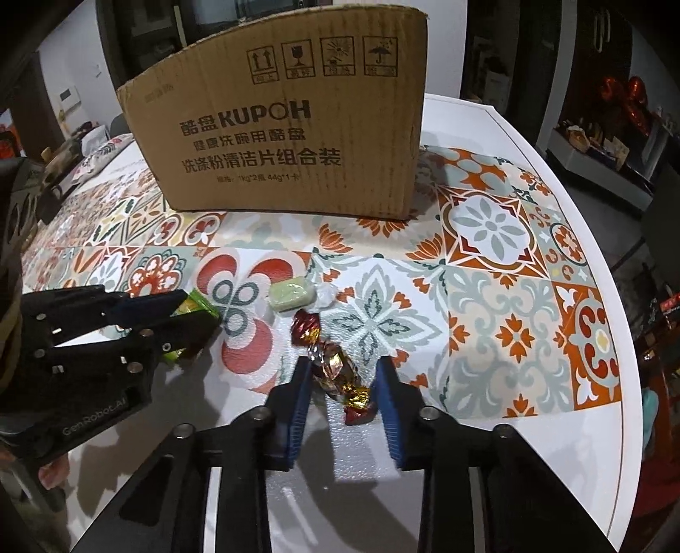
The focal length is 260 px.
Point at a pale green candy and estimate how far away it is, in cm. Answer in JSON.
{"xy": [293, 292], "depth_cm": 15.2}
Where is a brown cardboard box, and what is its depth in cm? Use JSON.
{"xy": [298, 110], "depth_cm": 12.5}
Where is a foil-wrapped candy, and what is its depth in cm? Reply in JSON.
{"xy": [336, 373], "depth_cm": 12.2}
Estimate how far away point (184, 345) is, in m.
0.12
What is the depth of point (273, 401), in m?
0.09
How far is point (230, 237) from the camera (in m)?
0.20
